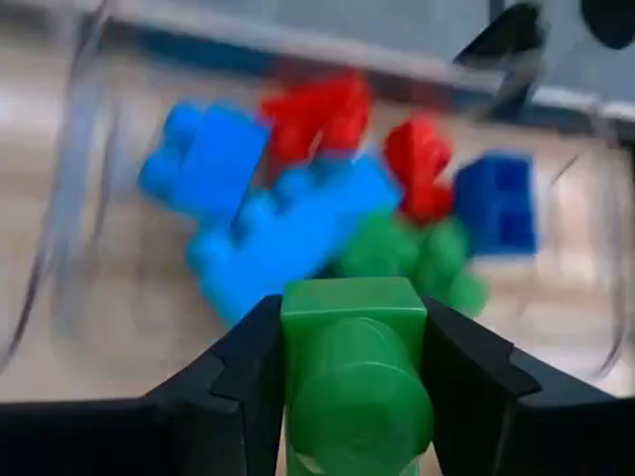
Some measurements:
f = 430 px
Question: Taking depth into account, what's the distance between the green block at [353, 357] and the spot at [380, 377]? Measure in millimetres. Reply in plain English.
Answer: Going straight from the green block at [353, 357] to the spot at [380, 377] covers 6 millimeters.

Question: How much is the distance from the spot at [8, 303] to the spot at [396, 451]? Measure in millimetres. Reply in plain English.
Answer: Measured in 3D, the distance from the spot at [8, 303] to the spot at [396, 451] is 246 millimeters.

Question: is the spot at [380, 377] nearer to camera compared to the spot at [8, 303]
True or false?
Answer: True.

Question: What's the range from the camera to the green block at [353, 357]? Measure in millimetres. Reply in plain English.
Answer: The photo places the green block at [353, 357] at a depth of 80 millimeters.

